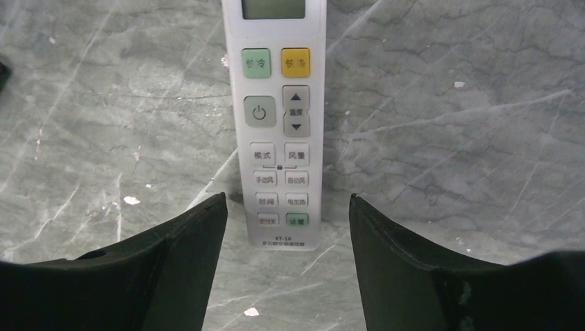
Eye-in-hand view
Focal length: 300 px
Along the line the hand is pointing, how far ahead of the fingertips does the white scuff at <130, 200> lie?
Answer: 0.7cm
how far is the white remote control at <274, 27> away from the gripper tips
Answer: 8.1cm
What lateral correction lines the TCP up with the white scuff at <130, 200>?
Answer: 8.5cm to the left
